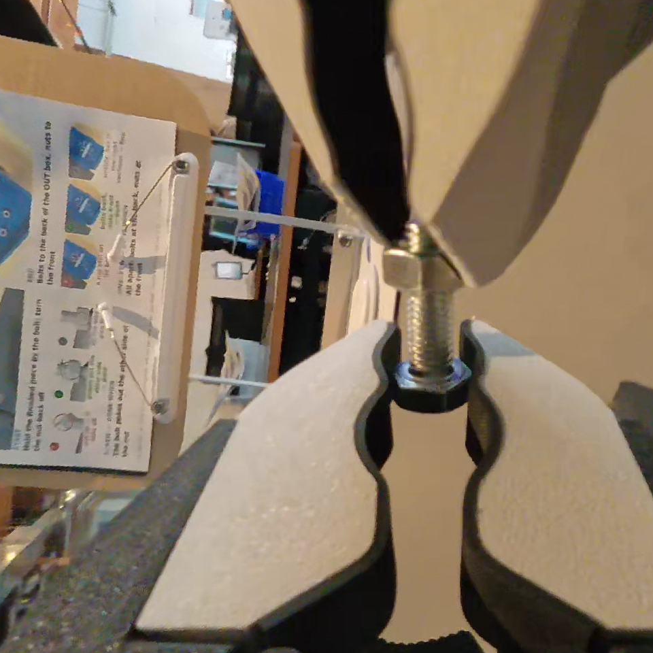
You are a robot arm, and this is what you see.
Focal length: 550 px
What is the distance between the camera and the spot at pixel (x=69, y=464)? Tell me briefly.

Approximately 0.48 m.

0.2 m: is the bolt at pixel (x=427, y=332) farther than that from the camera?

No.

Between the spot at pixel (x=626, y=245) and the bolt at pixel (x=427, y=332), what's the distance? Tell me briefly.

They're about 0.08 m apart.

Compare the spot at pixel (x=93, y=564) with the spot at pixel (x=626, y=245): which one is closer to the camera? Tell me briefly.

Closer: the spot at pixel (x=93, y=564)

